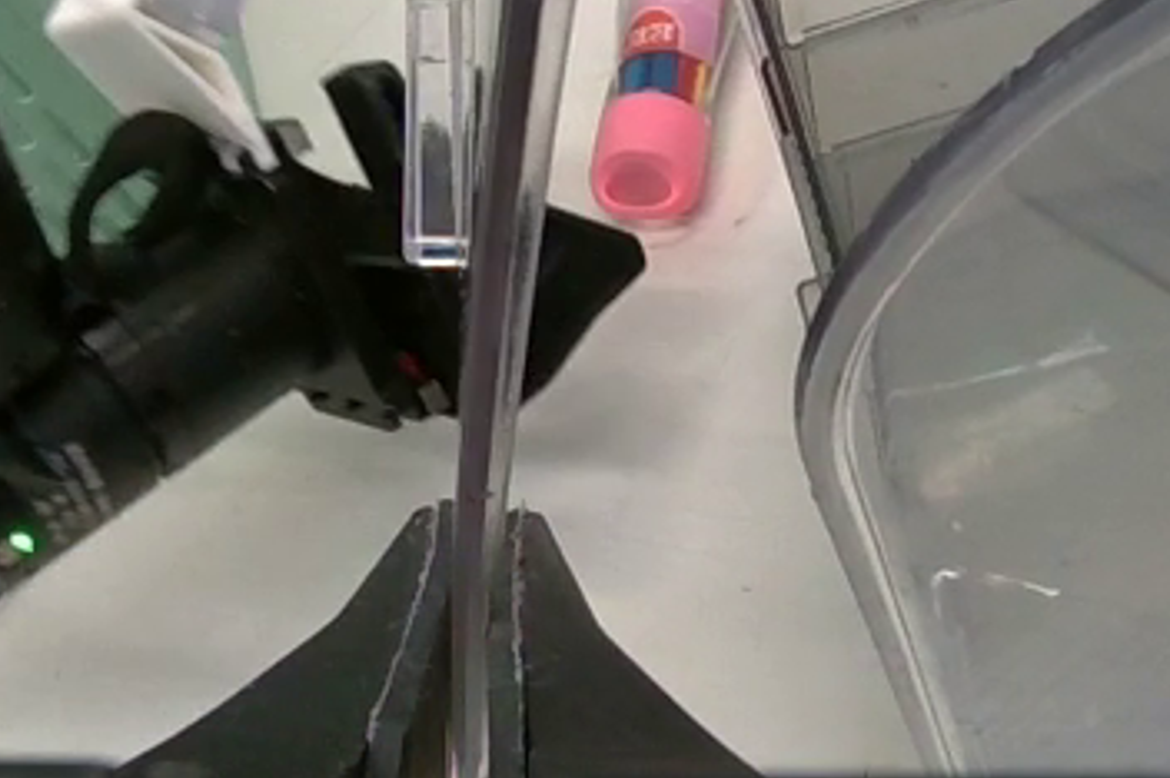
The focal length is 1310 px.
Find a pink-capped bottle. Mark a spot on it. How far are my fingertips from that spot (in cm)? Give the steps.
Where the fingertips would meet: at (484, 544), depth ≈ 14.9 cm
Pink-capped bottle: at (653, 131), depth ≈ 47.7 cm
Forward = object depth − fingertip depth = 47.7 − 14.9 = 32.8 cm
Right of the fingertips ≈ 4.8 cm
Down from the fingertips ≈ -11.4 cm
Distance = √(forward² + right² + down²) = √(32.8² + 4.8² + (-11.4)²) = 35.1 cm
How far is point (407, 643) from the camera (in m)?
0.101
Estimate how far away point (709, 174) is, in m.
0.507
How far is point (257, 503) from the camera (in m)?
0.499
